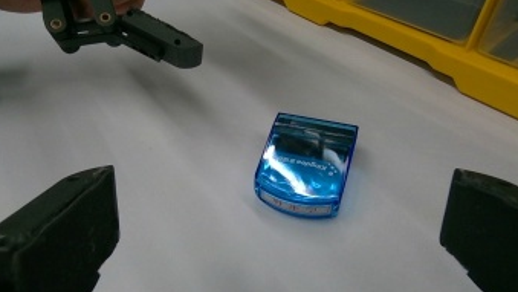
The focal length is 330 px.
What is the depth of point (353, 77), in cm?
26.2
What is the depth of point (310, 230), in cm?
17.5
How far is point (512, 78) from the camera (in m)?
0.207
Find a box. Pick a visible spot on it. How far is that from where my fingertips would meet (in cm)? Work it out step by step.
Where the fingertips would meet: at (271, 170), depth ≈ 11.2 cm
Box: at (304, 165), depth ≈ 18.0 cm
Ahead = object depth − fingertip depth = 18.0 − 11.2 = 6.8 cm
Right of the fingertips ≈ 2.3 cm
Down from the fingertips ≈ 0.1 cm
Total distance = √(ahead² + right² + down²) = √(6.8² + 2.3² + 0.1²) = 7.2 cm
